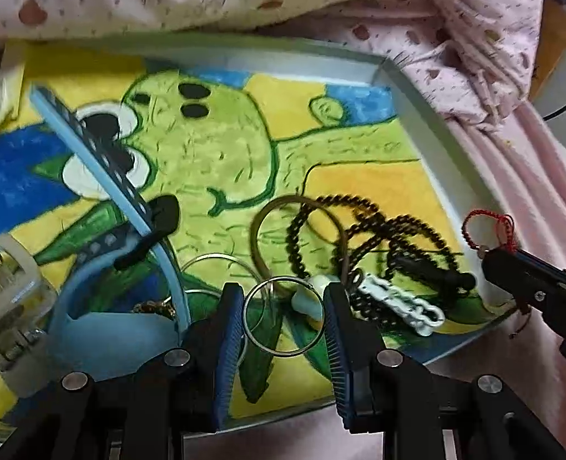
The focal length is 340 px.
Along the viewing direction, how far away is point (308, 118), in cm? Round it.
25
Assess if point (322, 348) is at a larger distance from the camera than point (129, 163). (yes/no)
No
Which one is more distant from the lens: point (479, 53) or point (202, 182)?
point (479, 53)
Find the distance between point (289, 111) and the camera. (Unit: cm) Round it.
25
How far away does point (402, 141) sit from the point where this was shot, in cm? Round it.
27
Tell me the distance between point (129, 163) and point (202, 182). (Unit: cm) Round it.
5
